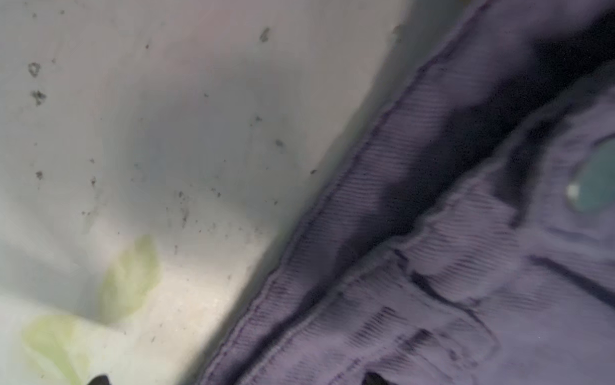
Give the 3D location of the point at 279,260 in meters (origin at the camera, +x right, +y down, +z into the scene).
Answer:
(-0.010, 0.021, 0.110)

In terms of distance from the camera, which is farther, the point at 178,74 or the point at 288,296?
the point at 288,296

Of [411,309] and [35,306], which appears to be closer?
[35,306]

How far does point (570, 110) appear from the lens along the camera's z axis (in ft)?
0.317

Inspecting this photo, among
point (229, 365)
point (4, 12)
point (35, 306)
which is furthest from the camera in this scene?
point (229, 365)

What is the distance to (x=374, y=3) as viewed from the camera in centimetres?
9.5

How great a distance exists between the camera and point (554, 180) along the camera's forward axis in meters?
0.102

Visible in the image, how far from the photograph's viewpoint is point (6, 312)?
85 mm

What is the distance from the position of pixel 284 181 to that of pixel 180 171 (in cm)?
3.1

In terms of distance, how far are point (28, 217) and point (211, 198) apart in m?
0.052

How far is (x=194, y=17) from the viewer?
3.18 inches

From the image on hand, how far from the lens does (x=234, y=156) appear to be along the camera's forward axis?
3.74 inches

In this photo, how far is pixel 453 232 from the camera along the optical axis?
4.35 inches

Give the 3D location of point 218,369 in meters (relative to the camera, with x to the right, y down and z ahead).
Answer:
(-0.032, 0.057, 0.113)

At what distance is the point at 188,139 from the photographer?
0.089 m

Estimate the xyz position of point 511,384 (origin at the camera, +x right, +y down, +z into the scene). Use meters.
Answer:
(0.073, 0.066, 0.145)

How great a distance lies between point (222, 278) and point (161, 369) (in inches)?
1.51

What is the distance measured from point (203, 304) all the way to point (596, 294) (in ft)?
0.412

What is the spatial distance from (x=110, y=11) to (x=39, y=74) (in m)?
0.023

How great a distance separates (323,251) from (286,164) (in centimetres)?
3.0

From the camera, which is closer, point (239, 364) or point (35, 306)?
point (35, 306)

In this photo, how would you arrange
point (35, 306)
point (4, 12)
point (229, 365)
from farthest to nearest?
point (229, 365), point (35, 306), point (4, 12)

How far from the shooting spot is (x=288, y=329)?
0.375 ft
